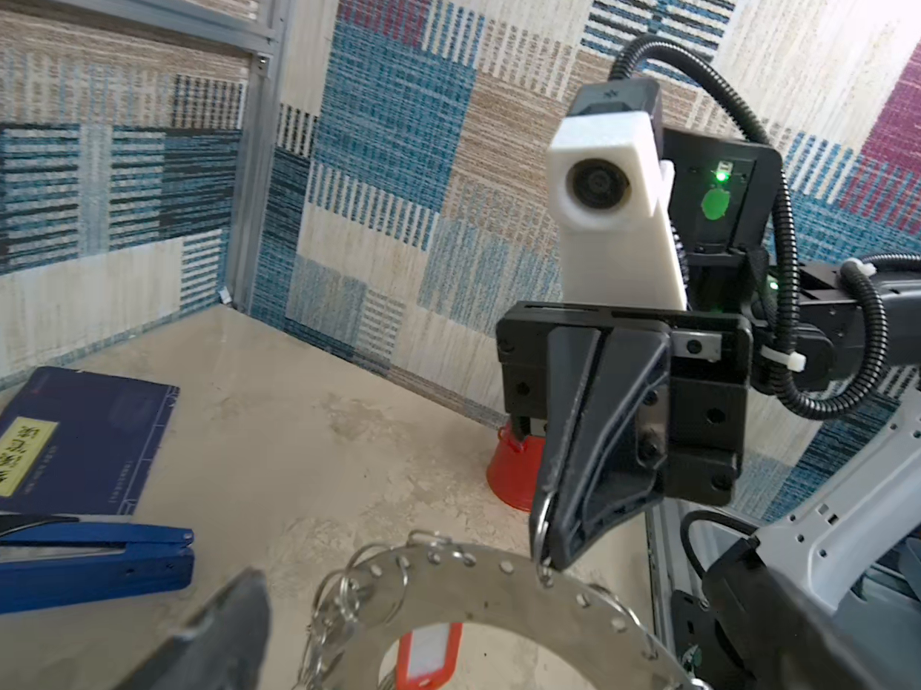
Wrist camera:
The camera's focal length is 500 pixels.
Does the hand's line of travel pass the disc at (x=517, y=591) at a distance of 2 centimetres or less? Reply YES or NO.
NO

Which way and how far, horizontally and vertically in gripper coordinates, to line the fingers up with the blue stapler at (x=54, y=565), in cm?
left 32.2 centimetres, then down 23.2 centimetres

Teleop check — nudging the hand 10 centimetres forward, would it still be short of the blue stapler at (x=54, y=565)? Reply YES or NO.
YES

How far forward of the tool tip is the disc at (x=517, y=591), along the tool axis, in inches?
1.1 inches

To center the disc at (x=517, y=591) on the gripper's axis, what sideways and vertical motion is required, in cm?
right 0.4 centimetres, then down 3.8 centimetres

